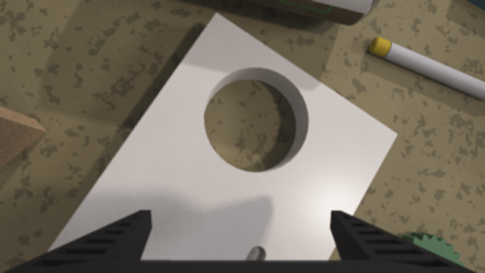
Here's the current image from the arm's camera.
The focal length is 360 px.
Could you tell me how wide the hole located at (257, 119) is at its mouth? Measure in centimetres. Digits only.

5.5

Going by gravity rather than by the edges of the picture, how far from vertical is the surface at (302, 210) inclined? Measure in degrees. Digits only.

90

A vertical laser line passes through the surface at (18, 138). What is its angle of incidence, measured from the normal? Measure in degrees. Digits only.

90

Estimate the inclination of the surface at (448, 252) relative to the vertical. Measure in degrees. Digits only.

90

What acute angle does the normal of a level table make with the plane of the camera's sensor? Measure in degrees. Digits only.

80

